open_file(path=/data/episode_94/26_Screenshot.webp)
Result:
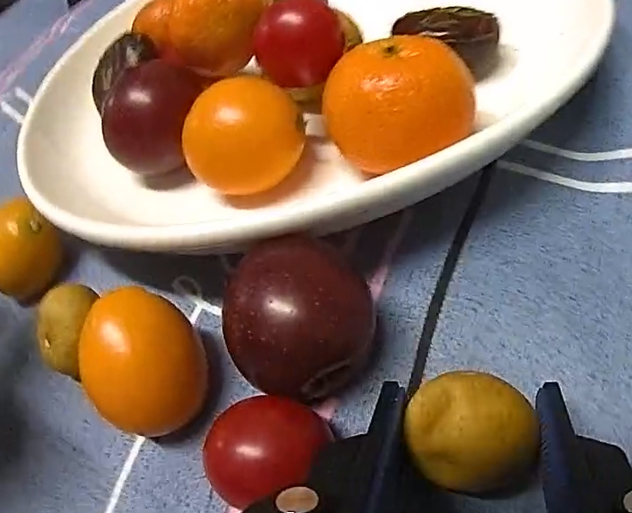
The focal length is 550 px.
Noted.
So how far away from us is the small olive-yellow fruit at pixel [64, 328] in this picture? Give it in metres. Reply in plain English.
It's 0.156 m away.
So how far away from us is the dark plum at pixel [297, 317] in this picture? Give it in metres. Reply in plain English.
Maybe 0.120 m.
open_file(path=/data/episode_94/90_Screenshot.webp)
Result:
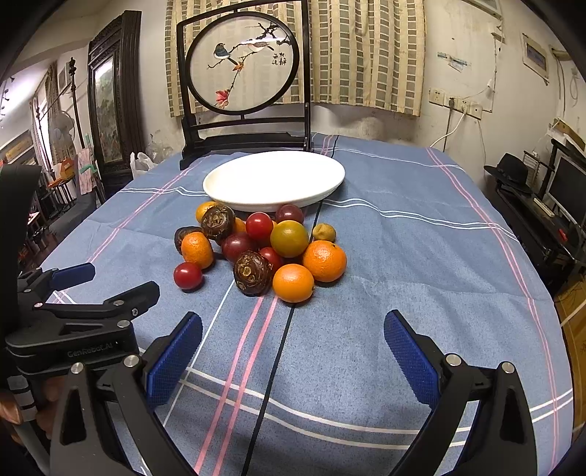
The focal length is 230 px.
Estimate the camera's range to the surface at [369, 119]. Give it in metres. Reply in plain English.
That's 1.009 m.
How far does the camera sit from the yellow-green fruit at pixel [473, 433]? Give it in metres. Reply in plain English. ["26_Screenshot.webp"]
Estimated at 0.103 m.
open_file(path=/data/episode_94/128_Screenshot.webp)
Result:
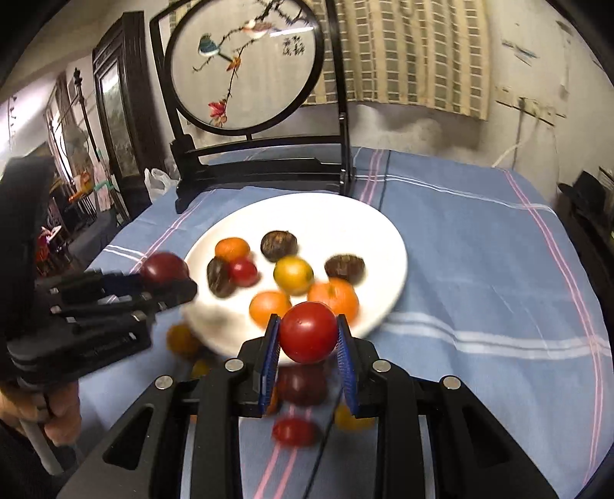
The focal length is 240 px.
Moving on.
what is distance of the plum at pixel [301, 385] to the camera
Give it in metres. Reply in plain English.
Depth: 0.151 m.
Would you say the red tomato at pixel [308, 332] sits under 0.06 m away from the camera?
No.
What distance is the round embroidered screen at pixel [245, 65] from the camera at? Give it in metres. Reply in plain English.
Somewhere near 0.273 m.
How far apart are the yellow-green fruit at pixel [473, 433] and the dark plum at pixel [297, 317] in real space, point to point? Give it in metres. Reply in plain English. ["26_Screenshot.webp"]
It comes to 0.045 m.
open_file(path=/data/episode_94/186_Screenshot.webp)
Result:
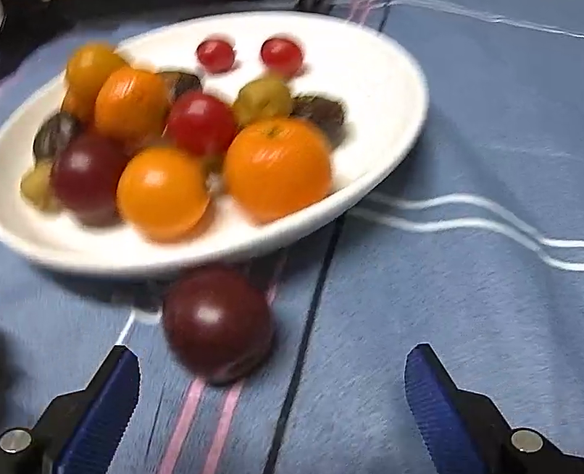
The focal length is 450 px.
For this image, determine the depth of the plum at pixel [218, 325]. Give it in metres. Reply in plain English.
Around 0.135 m.
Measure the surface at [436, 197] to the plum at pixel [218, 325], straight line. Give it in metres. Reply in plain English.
Best guess: 0.123 m.
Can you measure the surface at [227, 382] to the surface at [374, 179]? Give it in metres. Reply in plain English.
Approximately 0.092 m.
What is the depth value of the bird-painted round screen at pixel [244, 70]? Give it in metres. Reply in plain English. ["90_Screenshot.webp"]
The depth is 0.417 m.
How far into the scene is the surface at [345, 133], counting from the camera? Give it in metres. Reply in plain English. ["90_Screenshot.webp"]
Close to 1.098 m.
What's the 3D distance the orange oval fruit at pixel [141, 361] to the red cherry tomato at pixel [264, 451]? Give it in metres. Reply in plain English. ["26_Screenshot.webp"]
They're about 0.037 m apart.
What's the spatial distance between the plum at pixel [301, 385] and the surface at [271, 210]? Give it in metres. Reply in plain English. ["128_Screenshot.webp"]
Just about 0.259 m.
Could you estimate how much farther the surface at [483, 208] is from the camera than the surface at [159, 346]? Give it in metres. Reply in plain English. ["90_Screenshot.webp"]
Close to 0.256 m.
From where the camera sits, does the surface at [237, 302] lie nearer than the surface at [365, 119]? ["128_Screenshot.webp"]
Yes.
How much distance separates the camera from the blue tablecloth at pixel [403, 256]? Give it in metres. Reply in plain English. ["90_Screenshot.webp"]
Its depth is about 0.257 m.
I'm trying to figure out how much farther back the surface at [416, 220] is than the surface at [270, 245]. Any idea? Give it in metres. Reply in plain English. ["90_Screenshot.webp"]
The surface at [416, 220] is 0.075 m farther back.
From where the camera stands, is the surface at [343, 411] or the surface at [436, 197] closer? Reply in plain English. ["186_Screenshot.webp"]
The surface at [343, 411] is the nearer one.
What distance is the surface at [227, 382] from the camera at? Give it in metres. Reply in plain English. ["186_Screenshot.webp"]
Maybe 0.153 m.
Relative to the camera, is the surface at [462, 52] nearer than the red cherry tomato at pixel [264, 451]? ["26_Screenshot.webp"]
No.
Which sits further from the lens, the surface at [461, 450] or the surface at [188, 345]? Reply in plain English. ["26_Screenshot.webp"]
The surface at [188, 345] is the more distant one.
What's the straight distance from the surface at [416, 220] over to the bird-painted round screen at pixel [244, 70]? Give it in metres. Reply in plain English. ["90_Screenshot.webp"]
I get 0.517 m.
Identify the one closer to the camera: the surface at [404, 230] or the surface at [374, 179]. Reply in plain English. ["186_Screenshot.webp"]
The surface at [374, 179] is nearer the lens.
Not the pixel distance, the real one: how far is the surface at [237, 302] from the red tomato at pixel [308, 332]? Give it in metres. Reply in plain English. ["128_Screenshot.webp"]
Looks like 0.164 m.
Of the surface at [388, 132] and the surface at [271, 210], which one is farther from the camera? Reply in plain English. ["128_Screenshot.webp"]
The surface at [388, 132] is the farther one.
